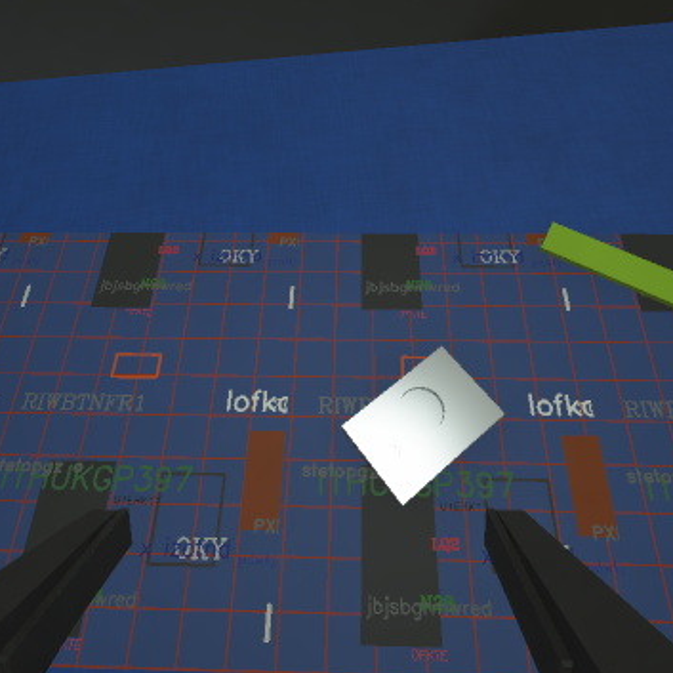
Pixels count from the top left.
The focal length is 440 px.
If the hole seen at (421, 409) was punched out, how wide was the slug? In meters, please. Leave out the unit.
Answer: 0.02
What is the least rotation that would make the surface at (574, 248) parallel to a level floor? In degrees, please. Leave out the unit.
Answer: 1
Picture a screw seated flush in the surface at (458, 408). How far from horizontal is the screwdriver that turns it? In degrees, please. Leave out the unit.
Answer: 90
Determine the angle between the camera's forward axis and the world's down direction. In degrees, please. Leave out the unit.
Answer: 21
